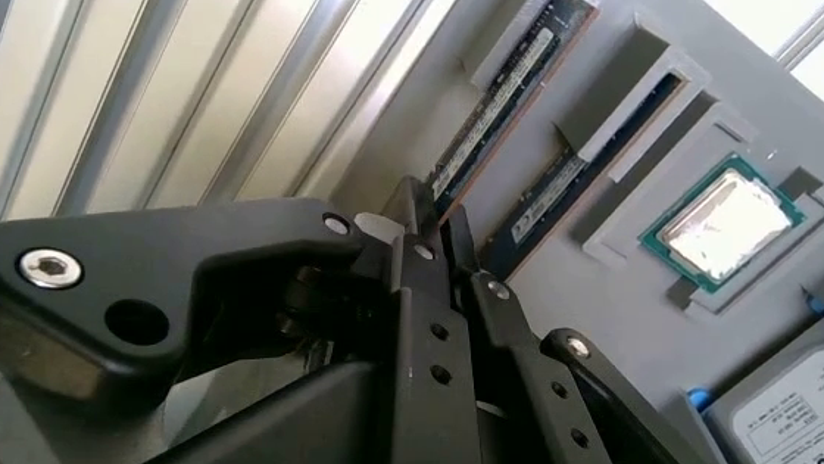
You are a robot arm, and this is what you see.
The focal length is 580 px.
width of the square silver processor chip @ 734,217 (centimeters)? Something like 3.3 centimeters.
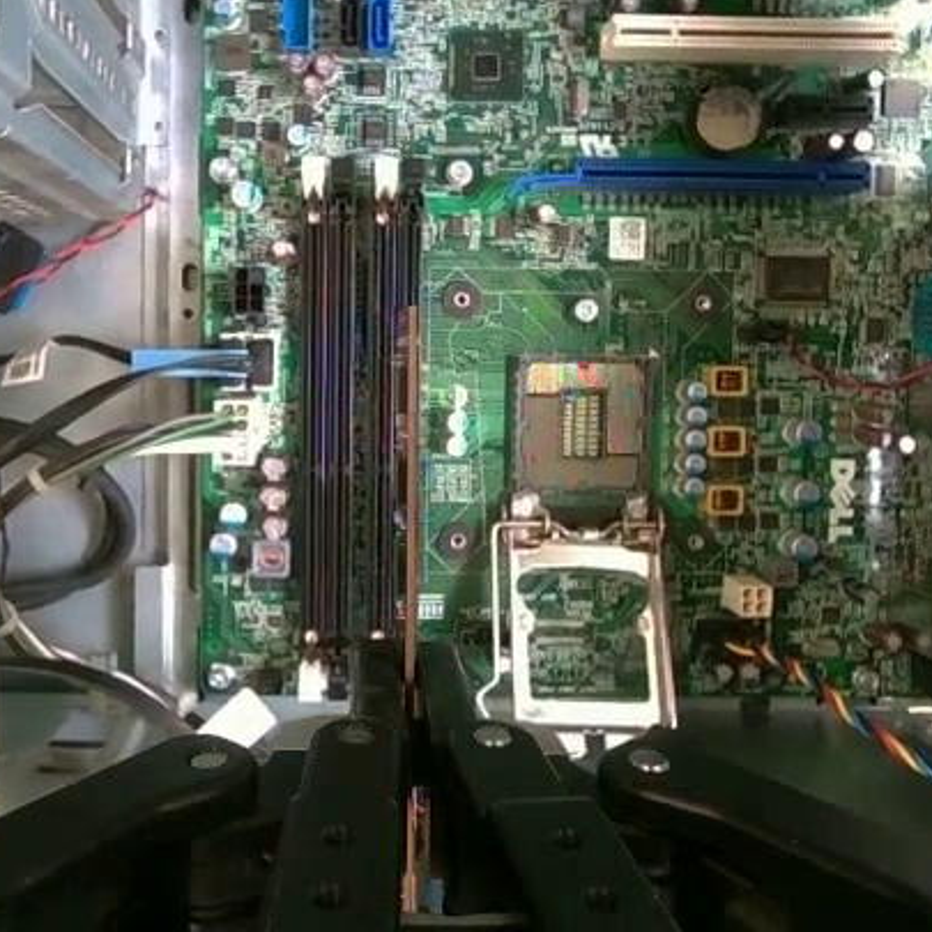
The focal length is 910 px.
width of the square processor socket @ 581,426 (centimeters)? Something like 4.1 centimeters.
